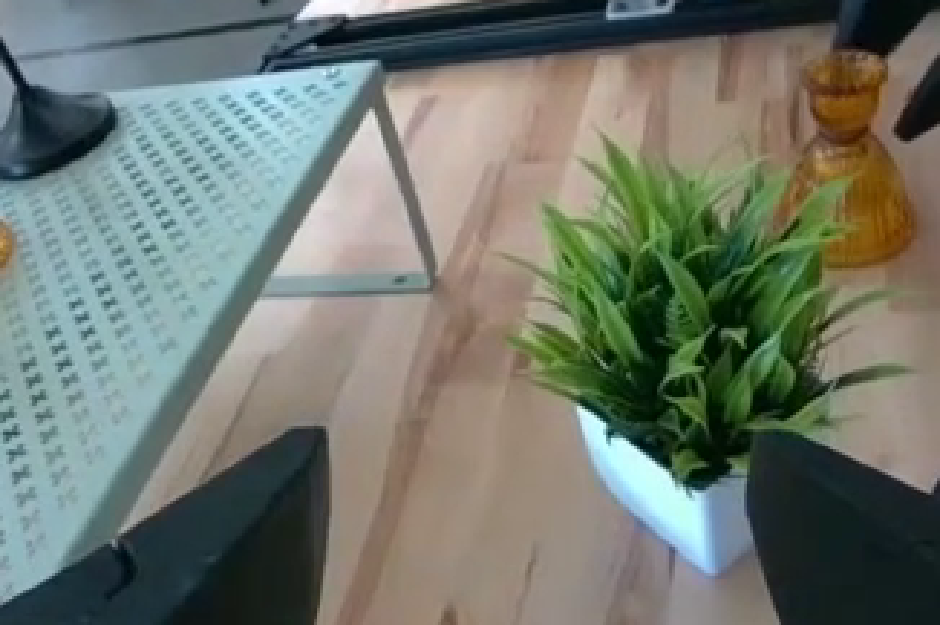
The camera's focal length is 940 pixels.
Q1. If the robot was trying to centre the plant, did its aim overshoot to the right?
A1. No.

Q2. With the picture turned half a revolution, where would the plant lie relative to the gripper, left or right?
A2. Left.

